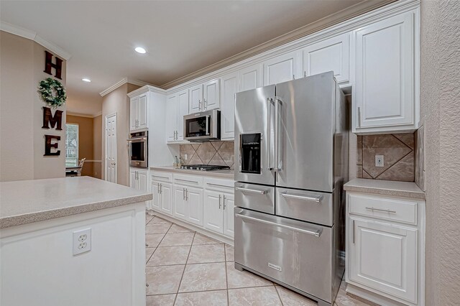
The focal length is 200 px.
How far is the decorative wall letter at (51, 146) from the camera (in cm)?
319.5
